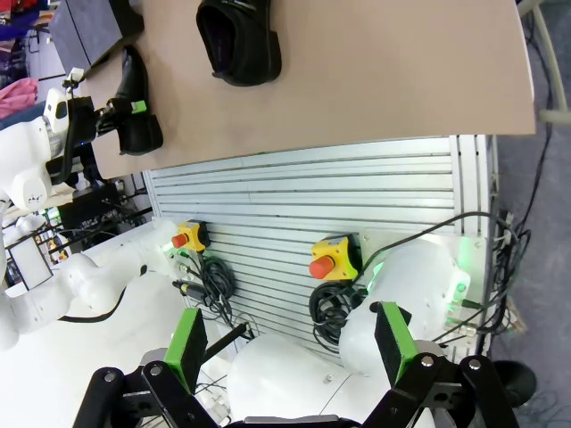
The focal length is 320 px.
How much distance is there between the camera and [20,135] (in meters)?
0.416

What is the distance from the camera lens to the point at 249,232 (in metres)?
0.840

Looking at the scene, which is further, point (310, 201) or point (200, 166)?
point (200, 166)

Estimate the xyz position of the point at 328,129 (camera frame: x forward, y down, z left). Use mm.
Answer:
(439, -128, -60)

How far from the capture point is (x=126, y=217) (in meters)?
2.920

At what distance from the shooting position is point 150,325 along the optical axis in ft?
4.947

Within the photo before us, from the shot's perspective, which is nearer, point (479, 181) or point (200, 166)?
point (479, 181)

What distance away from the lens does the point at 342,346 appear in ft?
1.346

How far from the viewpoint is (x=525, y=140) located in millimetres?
916

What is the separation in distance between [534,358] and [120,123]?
1827 mm

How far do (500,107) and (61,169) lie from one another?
28.00 inches

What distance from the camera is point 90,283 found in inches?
30.03

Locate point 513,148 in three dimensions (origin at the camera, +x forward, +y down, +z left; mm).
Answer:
(956, -265, -828)

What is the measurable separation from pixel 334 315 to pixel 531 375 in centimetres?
124.5

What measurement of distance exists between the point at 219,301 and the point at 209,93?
68.3 cm

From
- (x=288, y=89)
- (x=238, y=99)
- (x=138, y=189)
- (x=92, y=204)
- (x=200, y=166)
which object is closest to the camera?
(x=288, y=89)

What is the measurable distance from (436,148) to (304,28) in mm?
278

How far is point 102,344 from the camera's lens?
1303 millimetres

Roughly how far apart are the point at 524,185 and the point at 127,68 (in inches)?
51.60

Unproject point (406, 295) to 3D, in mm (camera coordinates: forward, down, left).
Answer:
(435, 106, -173)

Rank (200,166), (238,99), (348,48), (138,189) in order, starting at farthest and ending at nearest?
1. (138,189)
2. (200,166)
3. (238,99)
4. (348,48)

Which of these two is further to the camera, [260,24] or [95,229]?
[95,229]

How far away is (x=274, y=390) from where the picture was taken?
1.026 ft
